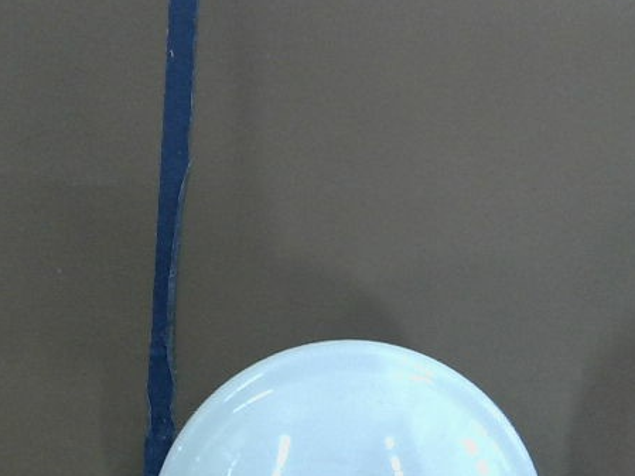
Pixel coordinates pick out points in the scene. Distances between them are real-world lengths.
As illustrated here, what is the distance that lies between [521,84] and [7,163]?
0.574 feet

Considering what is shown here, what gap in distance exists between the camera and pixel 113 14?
0.719 ft

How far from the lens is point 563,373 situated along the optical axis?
0.732 feet

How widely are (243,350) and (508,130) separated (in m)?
0.116

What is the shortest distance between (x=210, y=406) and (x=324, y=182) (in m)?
0.082

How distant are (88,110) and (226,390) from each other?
0.348ft

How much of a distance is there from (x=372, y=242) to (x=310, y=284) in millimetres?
25

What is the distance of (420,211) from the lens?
221mm

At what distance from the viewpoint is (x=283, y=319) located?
222mm

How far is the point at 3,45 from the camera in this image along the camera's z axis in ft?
0.720

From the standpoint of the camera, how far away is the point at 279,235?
221 millimetres

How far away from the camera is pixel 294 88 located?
22.0 cm

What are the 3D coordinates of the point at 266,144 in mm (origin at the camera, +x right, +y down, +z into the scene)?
(-17, -31, 221)

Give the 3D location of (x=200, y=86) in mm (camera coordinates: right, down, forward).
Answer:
(-39, -51, 220)

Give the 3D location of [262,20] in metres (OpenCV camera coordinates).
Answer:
(-0.018, -0.073, 0.219)

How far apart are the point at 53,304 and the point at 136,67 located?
85 millimetres

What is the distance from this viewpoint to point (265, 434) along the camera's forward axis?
0.606ft

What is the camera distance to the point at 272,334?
22.2cm
